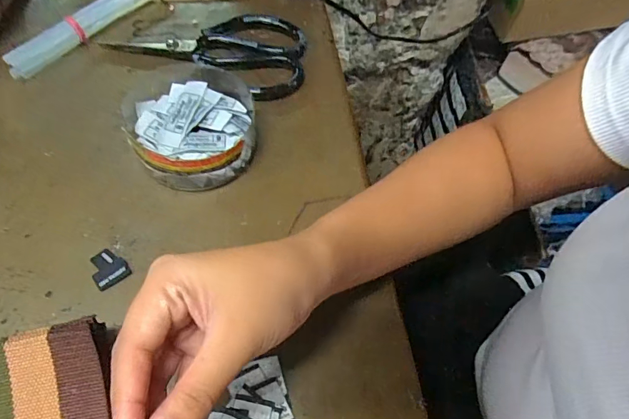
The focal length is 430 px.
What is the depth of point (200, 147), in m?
0.32
